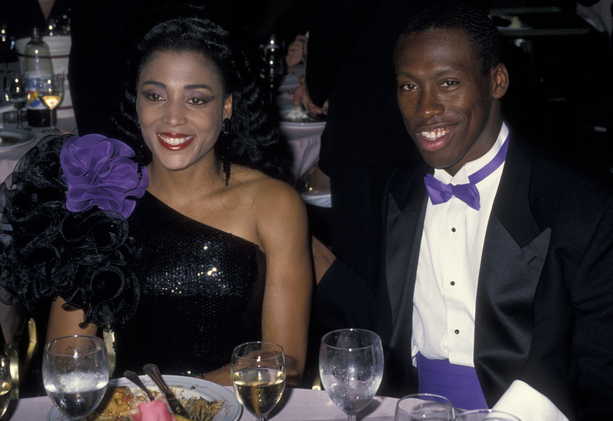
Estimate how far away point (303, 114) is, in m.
3.154
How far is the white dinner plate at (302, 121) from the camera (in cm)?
305.3
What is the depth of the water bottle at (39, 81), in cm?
298.1
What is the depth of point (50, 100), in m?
2.940
